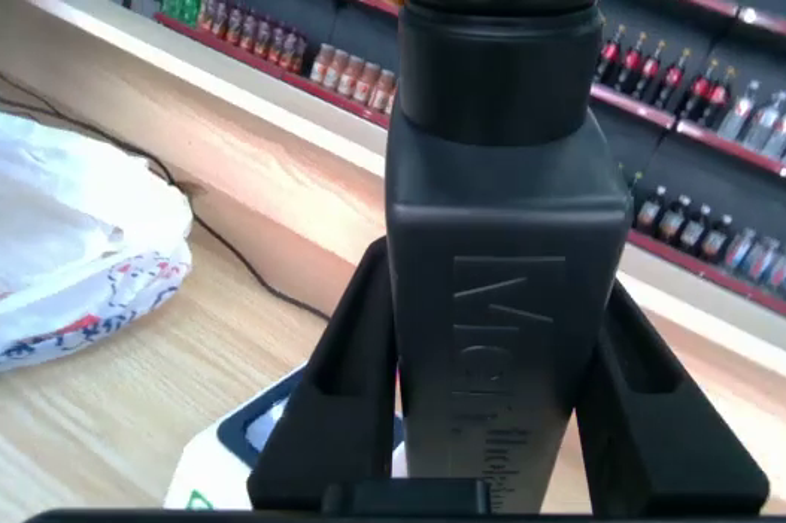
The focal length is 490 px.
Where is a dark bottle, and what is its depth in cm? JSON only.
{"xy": [719, 97], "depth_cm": 167.2}
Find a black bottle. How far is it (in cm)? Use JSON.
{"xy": [652, 206], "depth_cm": 181.5}
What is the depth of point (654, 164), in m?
1.855
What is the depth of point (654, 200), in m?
1.839
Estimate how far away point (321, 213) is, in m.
0.629
